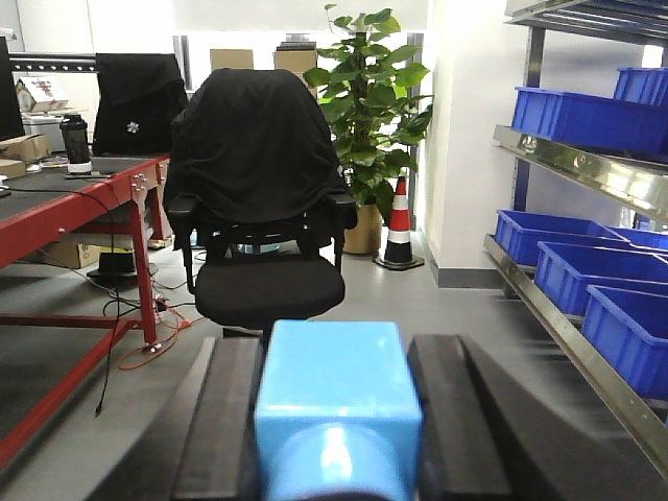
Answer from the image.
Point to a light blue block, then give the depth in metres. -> (336, 381), 0.09 metres
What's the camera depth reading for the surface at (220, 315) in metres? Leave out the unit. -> 1.59
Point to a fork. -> Can't see any fork
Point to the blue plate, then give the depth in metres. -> No blue plate in view
